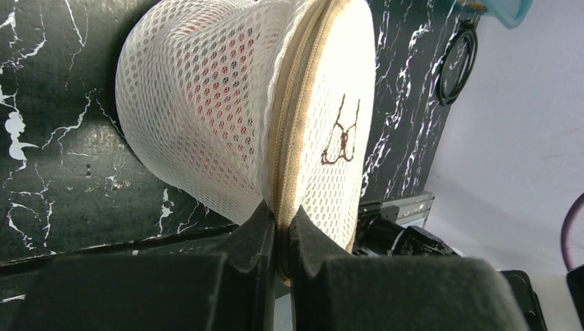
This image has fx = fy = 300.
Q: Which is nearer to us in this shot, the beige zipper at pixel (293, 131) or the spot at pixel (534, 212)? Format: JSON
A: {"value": "beige zipper at pixel (293, 131)"}
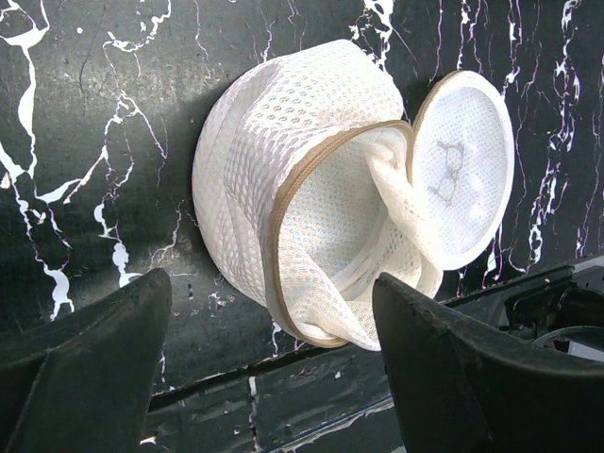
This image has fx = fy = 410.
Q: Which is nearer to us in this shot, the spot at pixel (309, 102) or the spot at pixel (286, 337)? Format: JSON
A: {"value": "spot at pixel (309, 102)"}
